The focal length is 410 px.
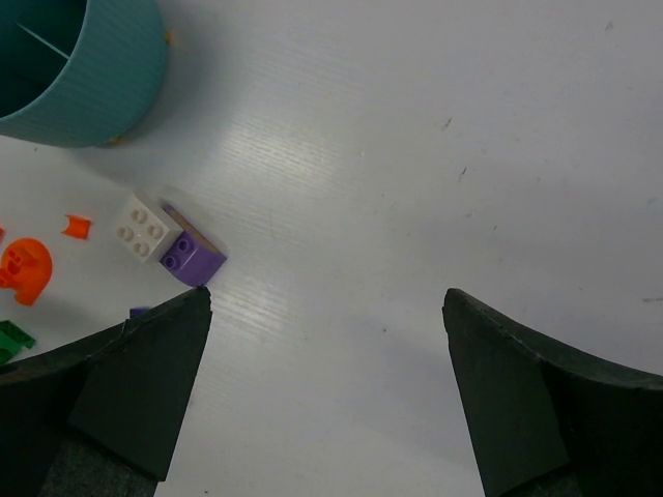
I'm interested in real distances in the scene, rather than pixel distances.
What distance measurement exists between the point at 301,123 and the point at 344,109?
3.3cm

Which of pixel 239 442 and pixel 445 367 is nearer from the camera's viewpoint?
pixel 445 367

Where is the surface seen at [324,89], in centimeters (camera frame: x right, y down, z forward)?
(-1.1, -11.4, 29.6)

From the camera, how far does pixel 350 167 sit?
0.295 meters

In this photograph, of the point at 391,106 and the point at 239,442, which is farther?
the point at 239,442

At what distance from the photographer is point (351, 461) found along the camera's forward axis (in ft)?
0.979

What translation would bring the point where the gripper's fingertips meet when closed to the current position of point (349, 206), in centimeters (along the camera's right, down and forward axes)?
(1.2, -4.7, 14.6)

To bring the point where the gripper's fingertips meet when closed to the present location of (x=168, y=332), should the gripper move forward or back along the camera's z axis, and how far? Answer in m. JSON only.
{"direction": "back", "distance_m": 0.035}

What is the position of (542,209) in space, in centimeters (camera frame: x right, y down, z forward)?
(13.7, -2.5, 27.4)

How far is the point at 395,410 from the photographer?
29.3 centimetres

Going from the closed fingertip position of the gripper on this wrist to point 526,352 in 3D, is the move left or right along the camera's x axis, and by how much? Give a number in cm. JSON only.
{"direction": "right", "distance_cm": 4.5}

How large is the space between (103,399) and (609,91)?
320 mm

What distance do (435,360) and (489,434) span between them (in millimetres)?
188

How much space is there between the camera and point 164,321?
0.368ft

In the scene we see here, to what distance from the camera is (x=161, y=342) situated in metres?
0.110

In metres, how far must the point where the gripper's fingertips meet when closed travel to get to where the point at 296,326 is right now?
0.162

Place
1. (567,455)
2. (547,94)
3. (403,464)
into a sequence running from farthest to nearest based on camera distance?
(403,464), (547,94), (567,455)

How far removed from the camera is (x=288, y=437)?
0.306 m

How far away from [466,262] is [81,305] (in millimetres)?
306

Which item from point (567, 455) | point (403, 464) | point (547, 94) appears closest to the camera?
point (567, 455)

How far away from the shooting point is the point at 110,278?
327mm

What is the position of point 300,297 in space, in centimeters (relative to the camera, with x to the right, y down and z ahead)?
(-2.9, 3.8, 30.2)

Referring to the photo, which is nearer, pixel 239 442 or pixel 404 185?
pixel 404 185

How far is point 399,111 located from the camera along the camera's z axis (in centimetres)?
28.8

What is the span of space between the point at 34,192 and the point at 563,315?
420 millimetres

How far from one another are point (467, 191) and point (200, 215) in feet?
0.652

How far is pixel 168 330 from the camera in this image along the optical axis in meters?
0.114
